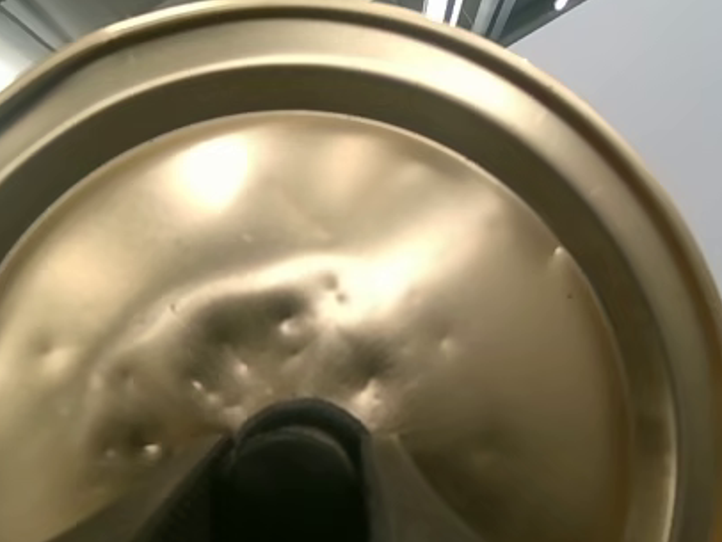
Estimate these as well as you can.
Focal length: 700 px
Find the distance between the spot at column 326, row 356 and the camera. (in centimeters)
About 13.2 centimeters.

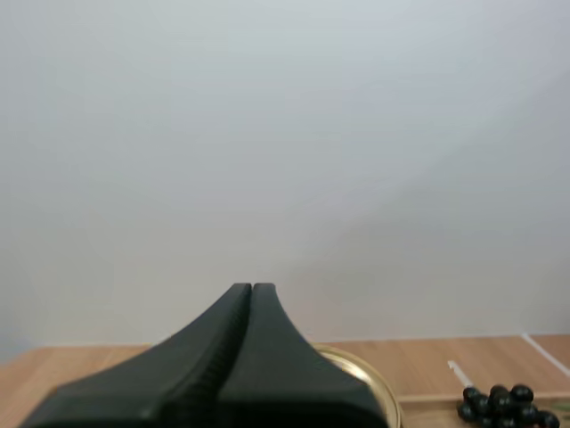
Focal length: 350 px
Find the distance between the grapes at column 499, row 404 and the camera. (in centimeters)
About 36.5 centimeters.

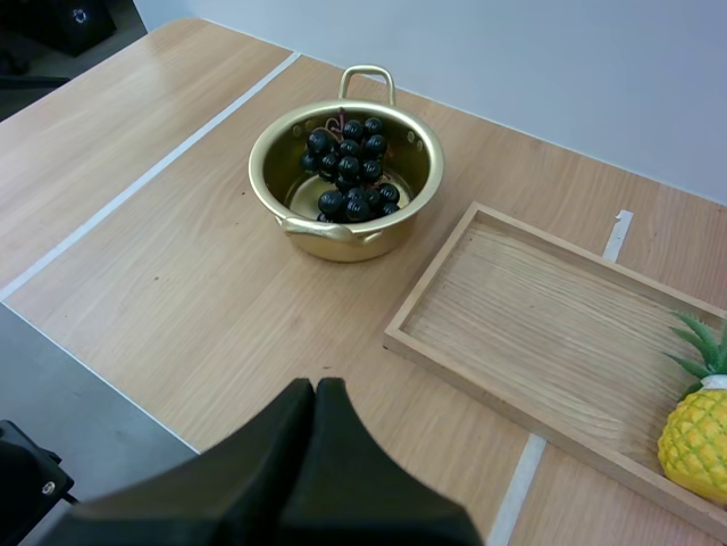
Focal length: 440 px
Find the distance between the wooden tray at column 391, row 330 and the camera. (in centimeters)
About 33.6 centimeters.

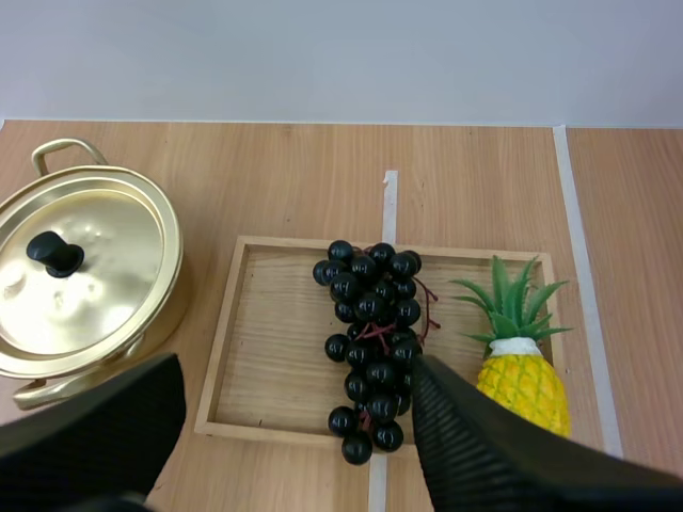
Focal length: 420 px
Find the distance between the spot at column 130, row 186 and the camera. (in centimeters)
About 32.6 centimeters.

